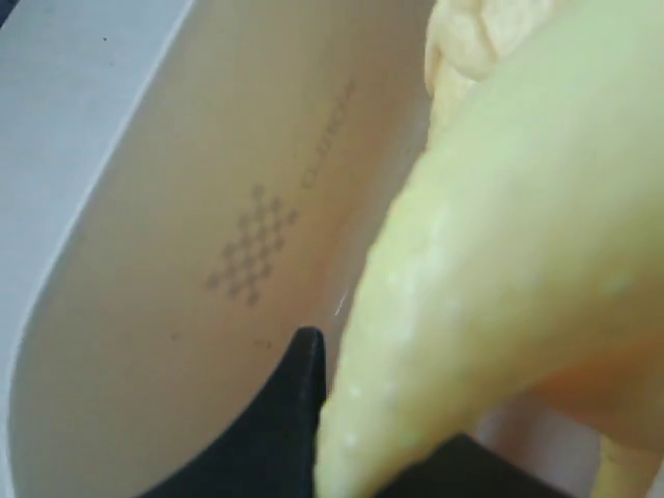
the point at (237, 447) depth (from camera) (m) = 0.07
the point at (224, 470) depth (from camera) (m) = 0.07
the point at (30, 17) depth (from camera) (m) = 0.59
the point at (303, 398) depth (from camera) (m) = 0.09
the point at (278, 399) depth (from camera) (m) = 0.09
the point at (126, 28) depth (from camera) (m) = 0.48
